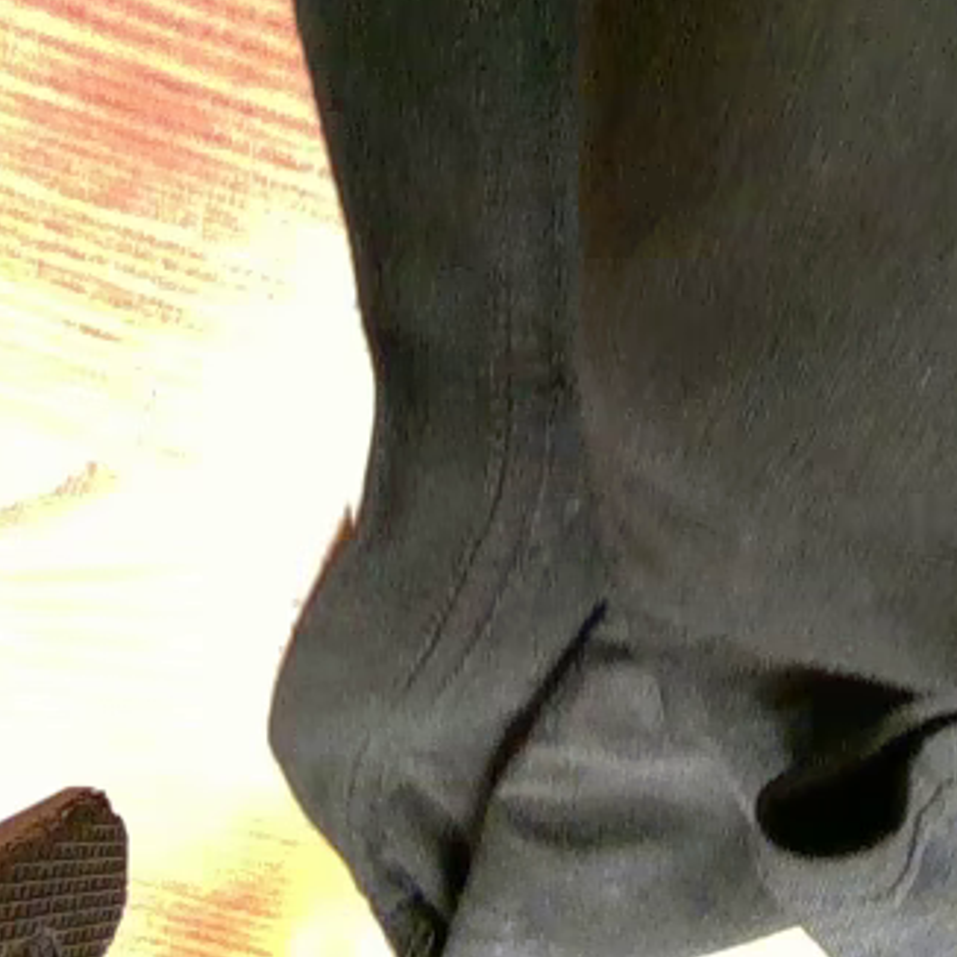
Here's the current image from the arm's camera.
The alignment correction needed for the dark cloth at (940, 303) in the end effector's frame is 45 mm right and 43 mm up.
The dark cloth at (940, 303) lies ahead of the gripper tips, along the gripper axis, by 46 mm.
